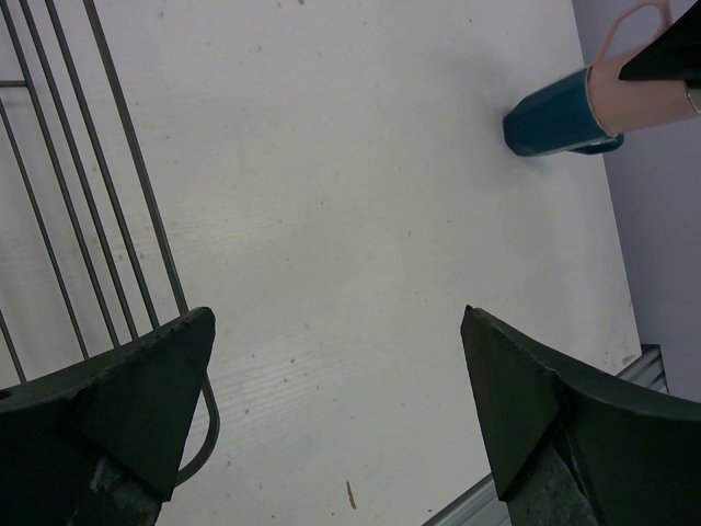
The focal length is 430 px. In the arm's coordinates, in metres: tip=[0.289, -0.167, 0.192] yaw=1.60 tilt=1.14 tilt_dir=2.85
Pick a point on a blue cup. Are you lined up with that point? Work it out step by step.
Blue cup: pixel (553, 121)
Going straight down, the gripper lands at: (192, 343)
Error right in the image ≈ 0.349 m
Error up in the image ≈ 0.249 m
Image right, in the arm's axes = (cos(yaw), sin(yaw)) = (cos(1.60), sin(1.60)) = (-0.029, 1.000)
Image up, in the arm's axes = (-sin(yaw), cos(yaw)) = (-1.000, -0.029)
Move = error right · image right + error up · image up = 0.349 · (-0.029, 1.000) + 0.249 · (-1.000, -0.029) = (-0.259, 0.342) m
New position = tip + move = (0.289, -0.167) + (-0.259, 0.342) = (0.030, 0.175) m
Length of the move = √((-0.259)² + 0.342²) = 0.429 m
Lined up (within 0.02 m)? 0.429 ≥ 0.02, so no
